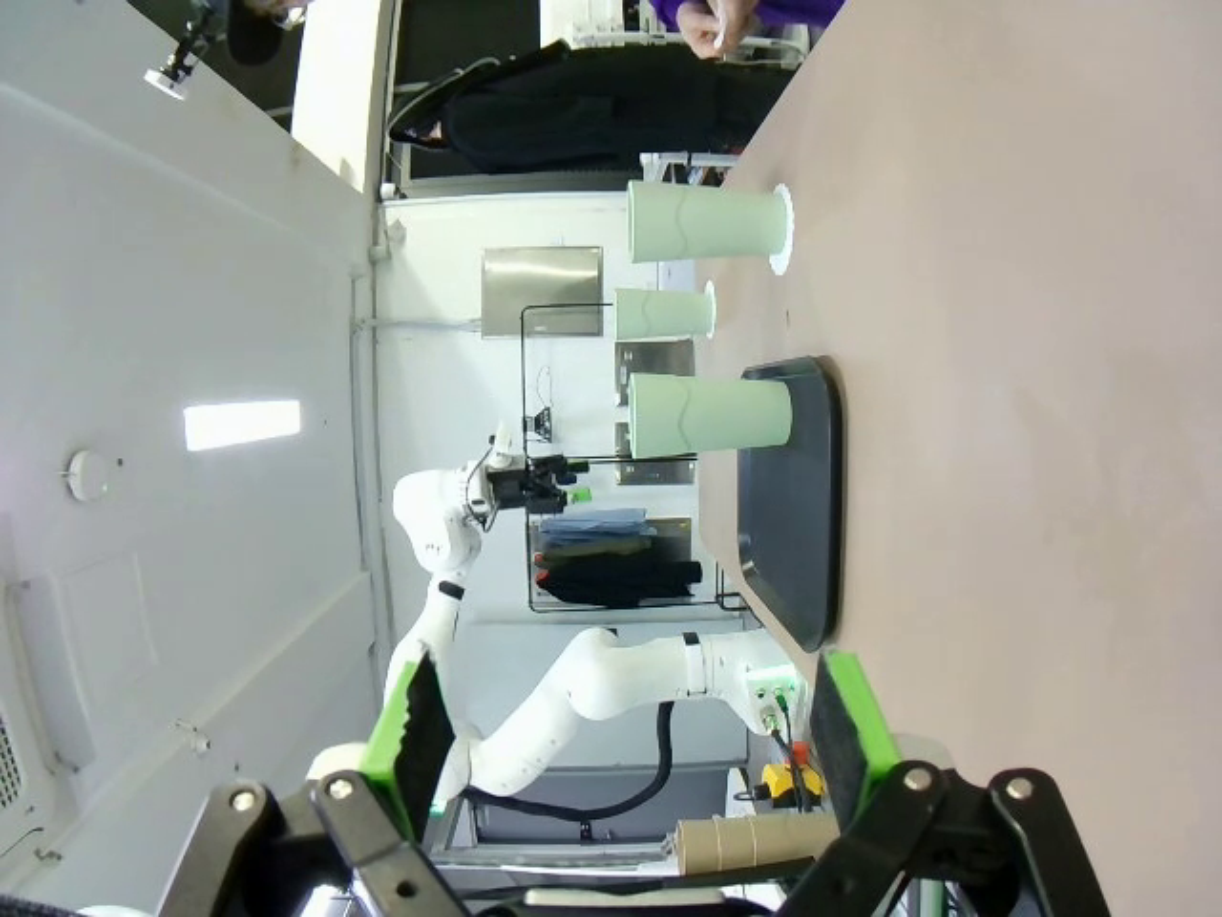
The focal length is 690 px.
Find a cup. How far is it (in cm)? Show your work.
Position in the image: (680, 415)
Opposite edges: (710, 379), (710, 449)
Size in pixels = 449 − 379 = 70 px
Real size ≈ 6.9 cm
Depth = focal length × real size ÷ size in pixels = 690 × 6.9 ÷ 70 = 68.0 cm
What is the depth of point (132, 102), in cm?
160.9
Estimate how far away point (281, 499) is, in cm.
313.5
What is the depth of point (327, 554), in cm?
372.3
